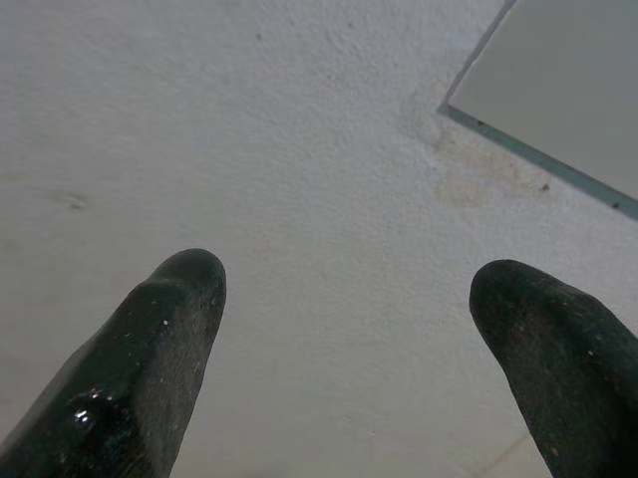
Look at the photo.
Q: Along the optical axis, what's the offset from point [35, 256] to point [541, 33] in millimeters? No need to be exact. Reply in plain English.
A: Looks like -97 millimeters.
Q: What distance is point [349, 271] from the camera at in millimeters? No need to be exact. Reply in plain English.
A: It's roughly 332 millimeters from the lens.
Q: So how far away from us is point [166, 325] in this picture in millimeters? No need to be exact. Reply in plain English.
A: It's 67 millimeters away.
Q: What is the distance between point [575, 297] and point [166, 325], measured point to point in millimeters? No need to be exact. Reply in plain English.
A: About 74 millimeters, straight-line.
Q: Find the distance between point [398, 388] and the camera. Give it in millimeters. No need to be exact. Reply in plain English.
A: 419 millimeters from the camera.
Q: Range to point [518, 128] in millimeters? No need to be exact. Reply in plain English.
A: Point [518, 128] sits about 261 millimeters away.
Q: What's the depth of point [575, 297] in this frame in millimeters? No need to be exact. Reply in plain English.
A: 76 millimeters, roughly.
